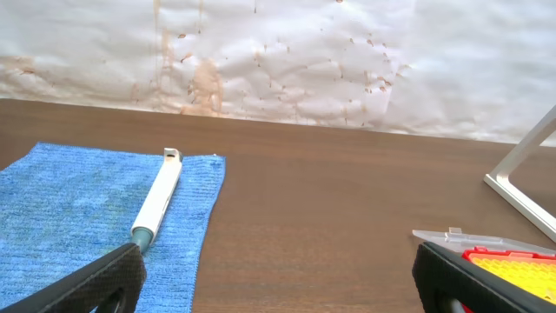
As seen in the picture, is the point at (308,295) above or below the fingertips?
In the picture, the point at (308,295) is below the fingertips.
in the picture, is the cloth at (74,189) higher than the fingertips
Yes.
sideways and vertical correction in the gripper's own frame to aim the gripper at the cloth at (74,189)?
The gripper should go 0.271 m to the left and 0.124 m down.
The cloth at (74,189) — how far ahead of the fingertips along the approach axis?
0.217 m ahead.
